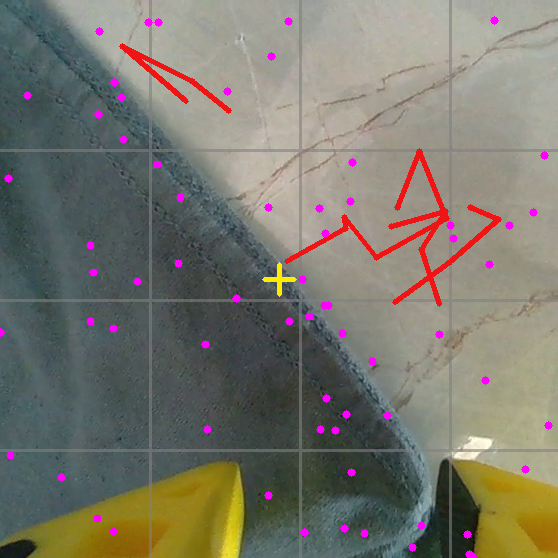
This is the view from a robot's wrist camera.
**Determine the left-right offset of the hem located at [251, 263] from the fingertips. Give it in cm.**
2 cm left.

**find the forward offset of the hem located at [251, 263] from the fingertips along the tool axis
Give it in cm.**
2 cm from the fingertips.

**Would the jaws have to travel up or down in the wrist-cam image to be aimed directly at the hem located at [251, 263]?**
In the picture, up.

